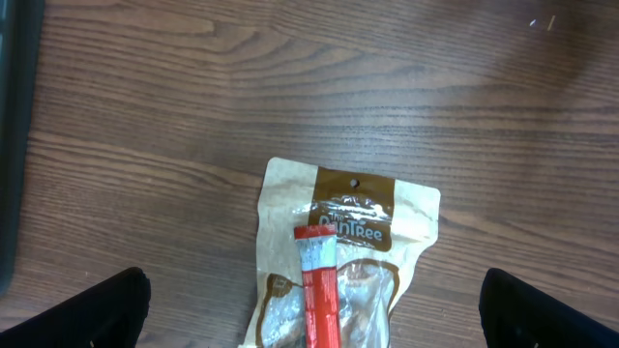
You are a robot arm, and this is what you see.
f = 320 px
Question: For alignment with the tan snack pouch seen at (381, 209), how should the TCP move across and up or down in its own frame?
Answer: Right by 6.0 cm and down by 7.1 cm.

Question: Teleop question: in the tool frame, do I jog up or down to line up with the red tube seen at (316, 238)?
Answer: Down.

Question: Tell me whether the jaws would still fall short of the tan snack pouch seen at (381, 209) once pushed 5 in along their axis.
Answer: Yes.

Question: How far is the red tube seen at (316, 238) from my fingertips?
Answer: 15.6 cm.

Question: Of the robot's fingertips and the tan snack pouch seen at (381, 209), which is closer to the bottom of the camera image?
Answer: The robot's fingertips.

